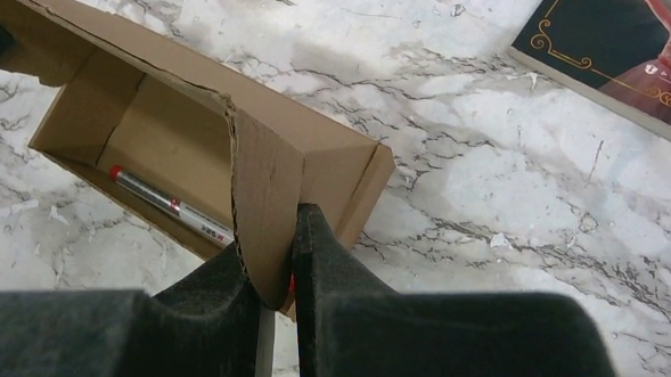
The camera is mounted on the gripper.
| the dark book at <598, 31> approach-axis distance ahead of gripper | 4.5 inches |
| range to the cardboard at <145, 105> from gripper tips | 6.8 inches |
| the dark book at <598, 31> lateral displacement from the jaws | right 6.3 inches |
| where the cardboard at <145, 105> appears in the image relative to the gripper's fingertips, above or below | above |
